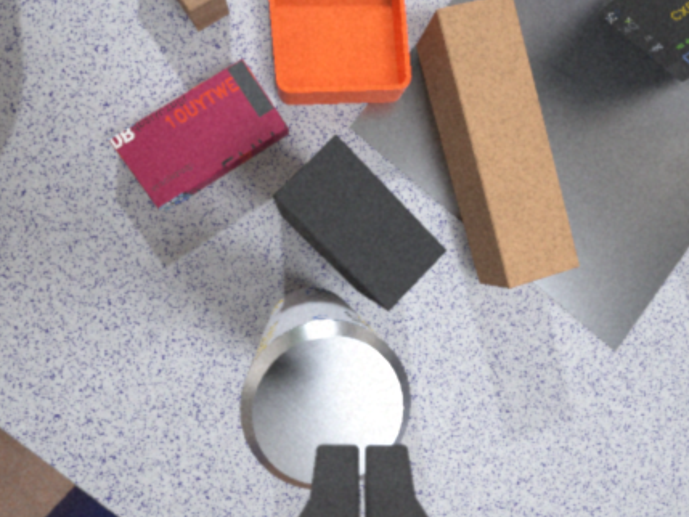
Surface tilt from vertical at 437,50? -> 0 degrees
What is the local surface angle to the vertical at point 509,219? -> 90 degrees
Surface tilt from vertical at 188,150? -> 90 degrees
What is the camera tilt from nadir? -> 6 degrees
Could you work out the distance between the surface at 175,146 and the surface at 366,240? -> 13 cm
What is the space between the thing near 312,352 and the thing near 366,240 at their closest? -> 1 cm
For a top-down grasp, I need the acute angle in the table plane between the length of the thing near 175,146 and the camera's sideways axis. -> 34 degrees
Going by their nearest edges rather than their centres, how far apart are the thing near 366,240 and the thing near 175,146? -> 3 cm
